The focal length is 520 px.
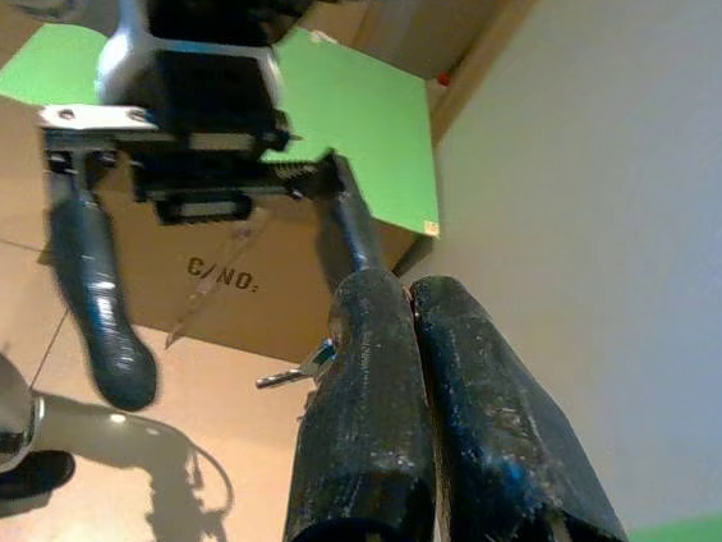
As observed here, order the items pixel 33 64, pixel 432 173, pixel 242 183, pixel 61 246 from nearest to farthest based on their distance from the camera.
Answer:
pixel 61 246 < pixel 242 183 < pixel 33 64 < pixel 432 173

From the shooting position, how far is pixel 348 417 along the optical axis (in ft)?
0.198

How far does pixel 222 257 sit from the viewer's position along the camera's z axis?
80.3 centimetres

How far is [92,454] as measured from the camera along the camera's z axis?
82.4 centimetres

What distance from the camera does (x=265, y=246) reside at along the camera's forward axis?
2.570 ft

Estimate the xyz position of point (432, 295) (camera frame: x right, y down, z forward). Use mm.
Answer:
(12, 4, 86)

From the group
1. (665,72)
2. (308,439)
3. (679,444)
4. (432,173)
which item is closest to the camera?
(308,439)

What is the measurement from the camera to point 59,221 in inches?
5.57

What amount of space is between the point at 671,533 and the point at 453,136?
0.659 meters

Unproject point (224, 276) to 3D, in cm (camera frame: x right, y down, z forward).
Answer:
(-22.3, 0.9, 83.9)

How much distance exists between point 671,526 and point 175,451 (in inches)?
30.54

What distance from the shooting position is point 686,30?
0.422 metres

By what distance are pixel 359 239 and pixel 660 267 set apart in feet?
0.979

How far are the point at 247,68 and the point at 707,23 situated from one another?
1.386 feet

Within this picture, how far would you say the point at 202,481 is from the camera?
34.11 inches

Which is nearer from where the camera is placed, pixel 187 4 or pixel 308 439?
pixel 308 439

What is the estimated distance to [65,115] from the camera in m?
0.147

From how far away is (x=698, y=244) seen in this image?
35.0 cm

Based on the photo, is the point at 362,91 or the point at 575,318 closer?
the point at 575,318

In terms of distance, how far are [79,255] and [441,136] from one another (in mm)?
805

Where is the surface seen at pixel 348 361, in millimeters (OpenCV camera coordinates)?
(-2, 12, 68)

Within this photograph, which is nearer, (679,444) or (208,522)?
(679,444)
